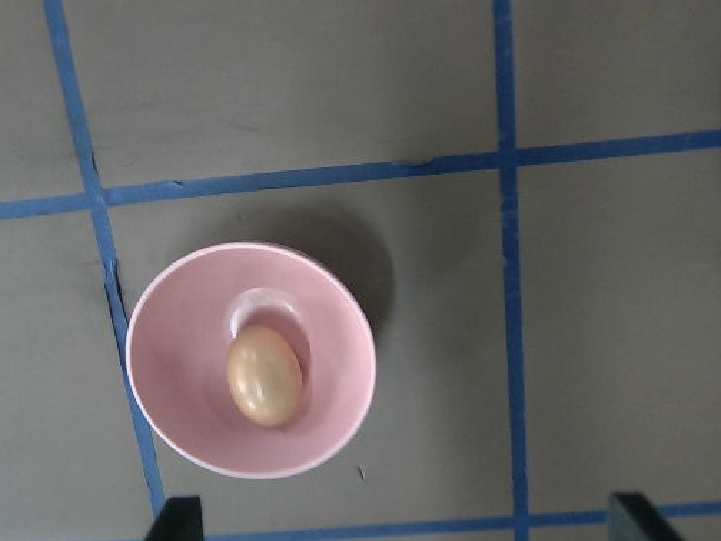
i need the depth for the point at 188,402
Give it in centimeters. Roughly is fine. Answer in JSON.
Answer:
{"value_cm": 38}
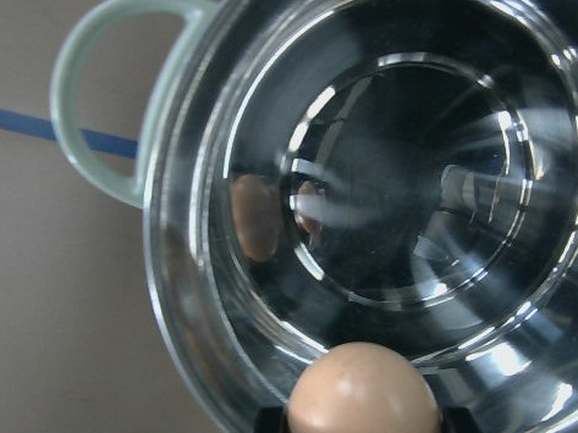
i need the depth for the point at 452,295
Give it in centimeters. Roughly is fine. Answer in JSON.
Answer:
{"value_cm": 31}
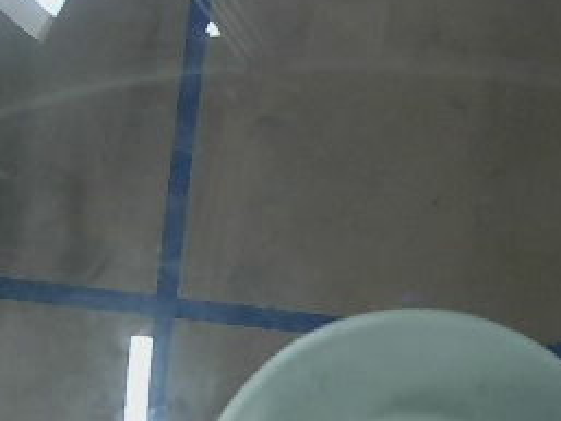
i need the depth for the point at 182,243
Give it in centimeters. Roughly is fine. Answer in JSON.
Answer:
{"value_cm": 42}
